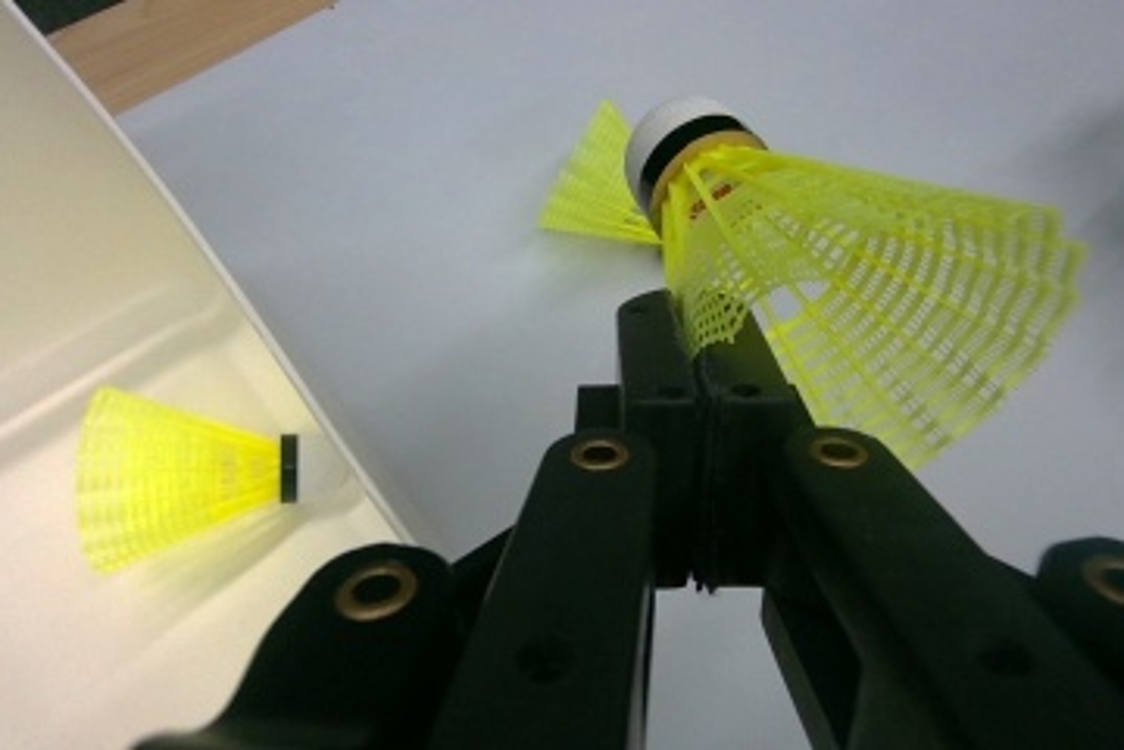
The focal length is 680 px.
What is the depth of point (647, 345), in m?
0.100
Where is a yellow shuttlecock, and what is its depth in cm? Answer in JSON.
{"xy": [591, 207], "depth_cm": 29.5}
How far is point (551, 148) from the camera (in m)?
0.352
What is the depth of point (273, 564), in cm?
26.1
